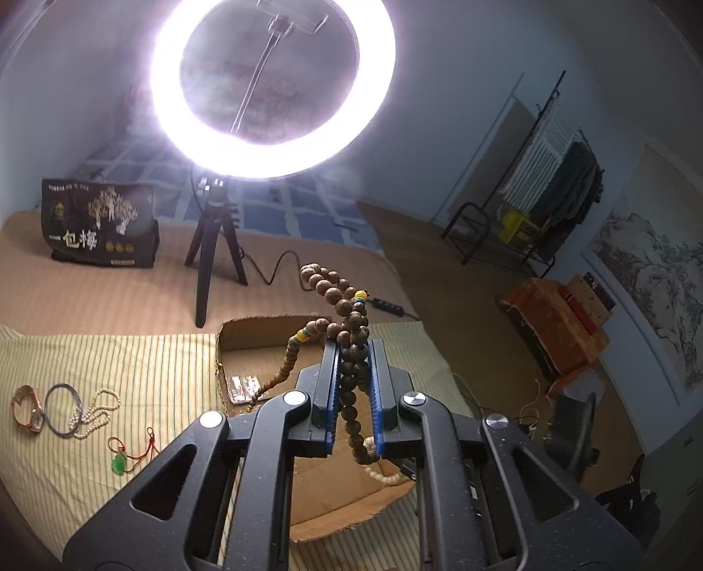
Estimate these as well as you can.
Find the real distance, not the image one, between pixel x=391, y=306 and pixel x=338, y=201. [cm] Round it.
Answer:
Straight-line distance, pixel x=391, y=306 to pixel x=338, y=201: 49 cm.
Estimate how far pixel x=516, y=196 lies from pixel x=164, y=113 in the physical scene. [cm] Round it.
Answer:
The 3D distance between pixel x=164, y=113 and pixel x=516, y=196 comes to 208 cm.
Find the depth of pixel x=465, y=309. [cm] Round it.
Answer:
In this image, the depth of pixel x=465, y=309 is roughly 139 cm.
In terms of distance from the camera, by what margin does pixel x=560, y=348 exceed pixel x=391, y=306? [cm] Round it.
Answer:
The difference in camera distance, pixel x=560, y=348 minus pixel x=391, y=306, is 61 cm.
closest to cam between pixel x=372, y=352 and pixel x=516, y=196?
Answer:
Weighing pixel x=372, y=352 against pixel x=516, y=196 for camera distance, the nearer is pixel x=372, y=352.
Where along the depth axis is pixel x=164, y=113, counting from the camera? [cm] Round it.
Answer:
The distance from the camera to pixel x=164, y=113 comes out to 20 cm.
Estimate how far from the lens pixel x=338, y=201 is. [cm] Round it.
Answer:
Pixel x=338, y=201 has a depth from the camera of 90 cm.
